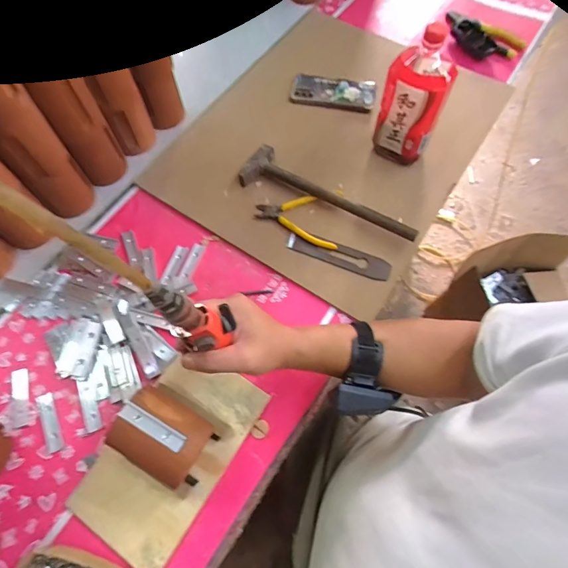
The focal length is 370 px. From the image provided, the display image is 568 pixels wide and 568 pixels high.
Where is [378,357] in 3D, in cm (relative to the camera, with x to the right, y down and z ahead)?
(10.7, 8.3, 42.1)

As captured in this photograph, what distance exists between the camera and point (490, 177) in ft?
4.589

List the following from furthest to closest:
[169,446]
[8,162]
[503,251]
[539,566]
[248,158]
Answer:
1. [503,251]
2. [248,158]
3. [8,162]
4. [169,446]
5. [539,566]

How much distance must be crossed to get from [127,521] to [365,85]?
2.594 ft

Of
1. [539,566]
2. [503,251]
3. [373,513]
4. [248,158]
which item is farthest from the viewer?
[503,251]

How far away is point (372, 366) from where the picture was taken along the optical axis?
1.387 feet

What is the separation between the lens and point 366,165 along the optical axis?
655mm

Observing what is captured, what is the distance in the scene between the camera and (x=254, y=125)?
0.681 m

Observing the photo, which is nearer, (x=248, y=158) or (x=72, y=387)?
(x=72, y=387)

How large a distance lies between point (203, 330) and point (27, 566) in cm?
33.6

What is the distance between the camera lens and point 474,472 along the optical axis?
270 mm

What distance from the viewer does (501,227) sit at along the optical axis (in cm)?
136.7

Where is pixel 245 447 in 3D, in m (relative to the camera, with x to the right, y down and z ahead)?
(-0.050, 0.213, 0.486)

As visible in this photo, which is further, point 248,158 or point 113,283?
point 248,158

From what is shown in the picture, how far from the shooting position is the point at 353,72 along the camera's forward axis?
783mm

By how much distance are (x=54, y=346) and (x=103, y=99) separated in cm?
37.1

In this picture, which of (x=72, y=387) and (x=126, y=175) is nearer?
(x=72, y=387)

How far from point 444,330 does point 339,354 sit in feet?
0.398

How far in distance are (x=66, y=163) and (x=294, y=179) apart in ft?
1.155

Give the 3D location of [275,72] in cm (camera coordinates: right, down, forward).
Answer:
(-1.8, -43.6, 76.9)

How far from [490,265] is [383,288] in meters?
0.706

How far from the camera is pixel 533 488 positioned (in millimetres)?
225

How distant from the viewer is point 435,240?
128.0 centimetres
